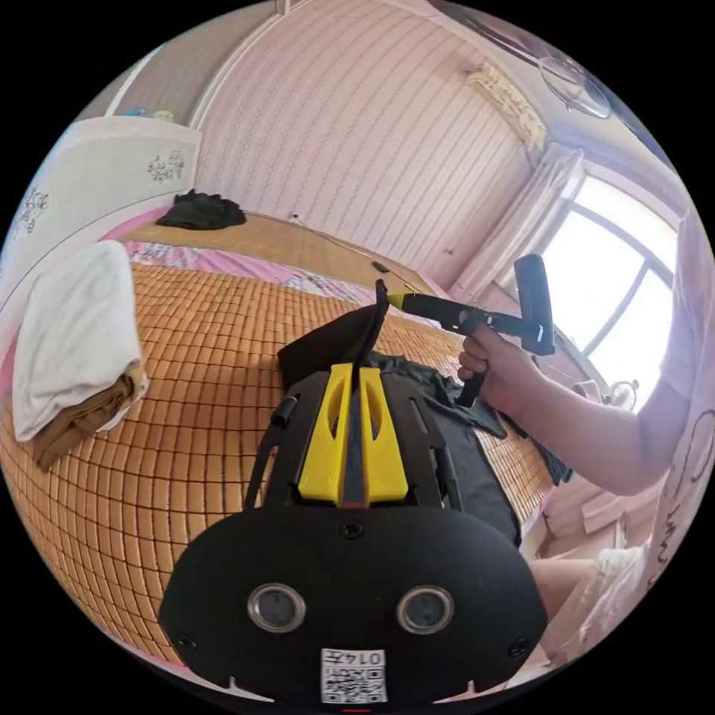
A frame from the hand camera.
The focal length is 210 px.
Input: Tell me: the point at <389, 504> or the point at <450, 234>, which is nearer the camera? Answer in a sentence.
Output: Between the point at <389, 504> and the point at <450, 234>, the one more in the foreground is the point at <389, 504>.
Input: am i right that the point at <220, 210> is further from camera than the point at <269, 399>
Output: Yep
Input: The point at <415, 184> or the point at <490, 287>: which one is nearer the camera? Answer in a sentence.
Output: Of the point at <490, 287> and the point at <415, 184>, the one nearer the lens is the point at <415, 184>.
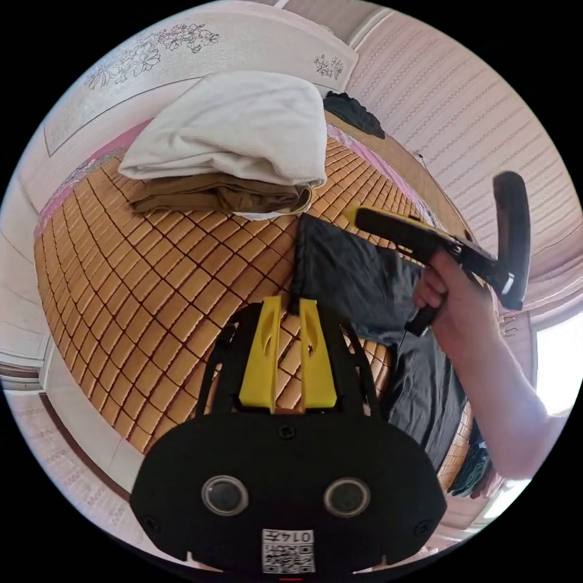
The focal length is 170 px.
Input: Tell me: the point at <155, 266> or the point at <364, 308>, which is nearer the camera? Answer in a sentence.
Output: Between the point at <155, 266> and the point at <364, 308>, the one more in the foreground is the point at <155, 266>.
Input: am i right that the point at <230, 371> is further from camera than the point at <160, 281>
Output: Nope
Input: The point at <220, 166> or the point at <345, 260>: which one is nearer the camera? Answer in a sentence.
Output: Of the point at <345, 260> and the point at <220, 166>, the one nearer the lens is the point at <220, 166>.
